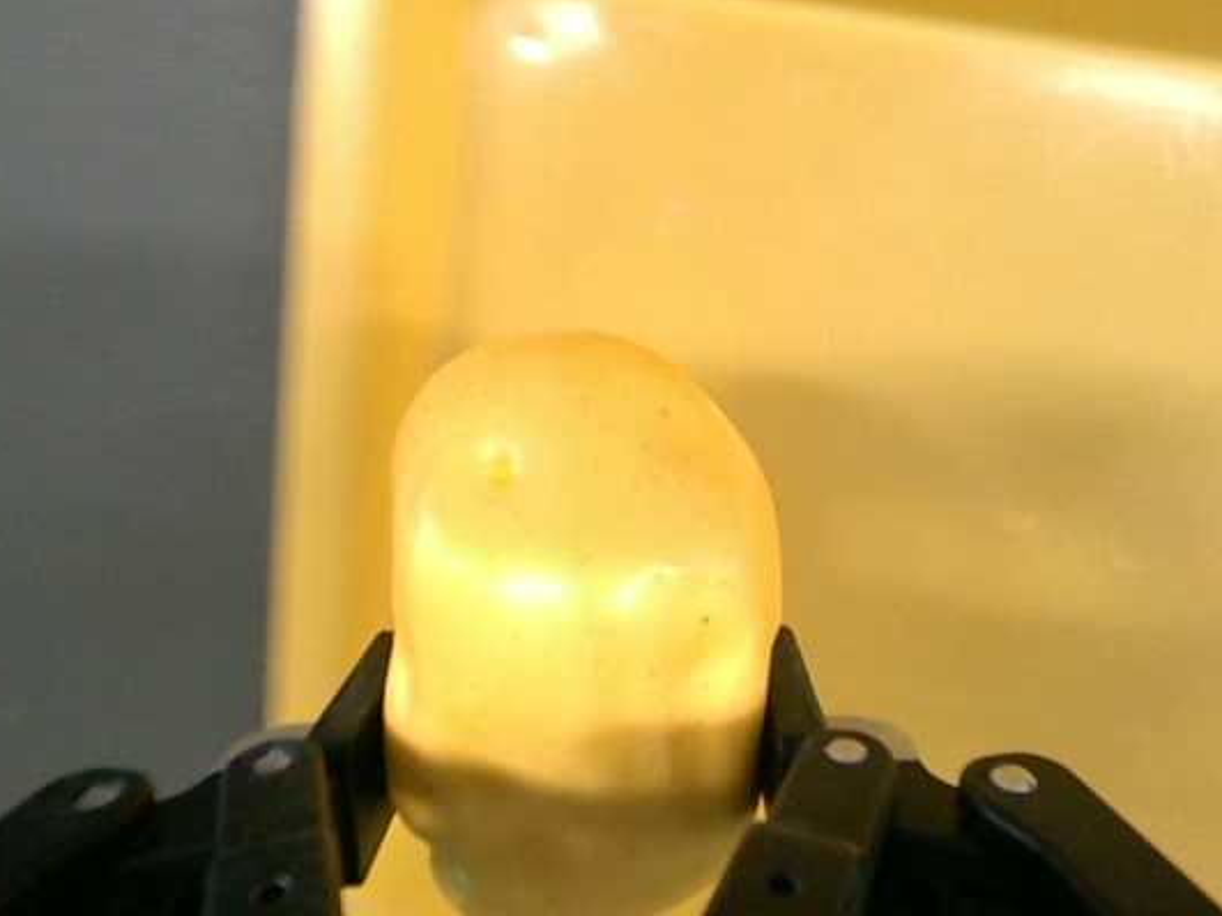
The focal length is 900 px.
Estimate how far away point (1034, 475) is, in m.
0.210
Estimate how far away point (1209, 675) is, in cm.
21.9
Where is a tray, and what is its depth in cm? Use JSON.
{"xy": [970, 155], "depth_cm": 19.6}
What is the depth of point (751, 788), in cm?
13.2
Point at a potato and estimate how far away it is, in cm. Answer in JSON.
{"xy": [585, 581], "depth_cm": 12.3}
